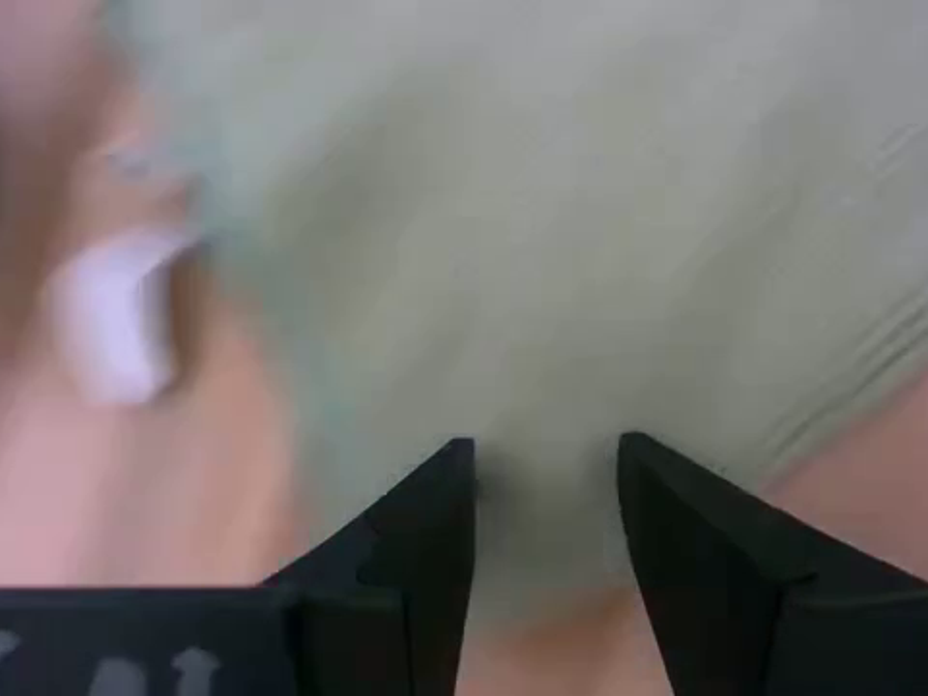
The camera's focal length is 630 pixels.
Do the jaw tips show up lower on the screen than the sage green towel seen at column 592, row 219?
yes
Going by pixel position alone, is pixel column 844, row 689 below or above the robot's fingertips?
below
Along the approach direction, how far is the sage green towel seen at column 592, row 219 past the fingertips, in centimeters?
2.9 centimeters
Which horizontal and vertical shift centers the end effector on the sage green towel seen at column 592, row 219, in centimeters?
1.1 centimeters right and 3.8 centimeters up
